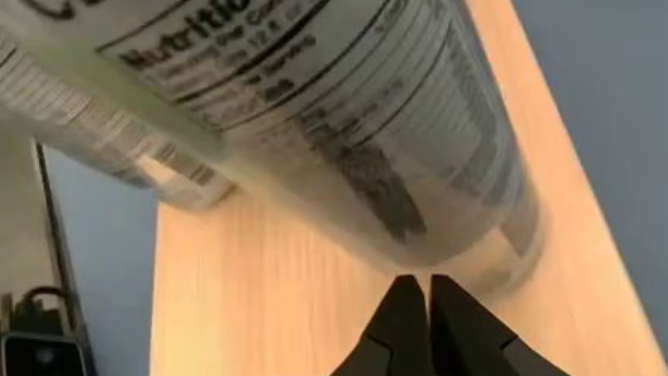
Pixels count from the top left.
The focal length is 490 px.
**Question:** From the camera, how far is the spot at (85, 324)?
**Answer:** about 31.0 centimetres

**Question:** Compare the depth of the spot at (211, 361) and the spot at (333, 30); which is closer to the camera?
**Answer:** the spot at (333, 30)

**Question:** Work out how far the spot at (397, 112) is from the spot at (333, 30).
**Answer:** about 2.0 centimetres

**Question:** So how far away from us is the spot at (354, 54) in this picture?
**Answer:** about 7.3 centimetres

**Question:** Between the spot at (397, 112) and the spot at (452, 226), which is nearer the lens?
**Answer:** the spot at (397, 112)

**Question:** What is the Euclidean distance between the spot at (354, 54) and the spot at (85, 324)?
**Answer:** about 30.2 centimetres

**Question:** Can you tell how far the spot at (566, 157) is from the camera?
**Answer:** about 15.4 centimetres

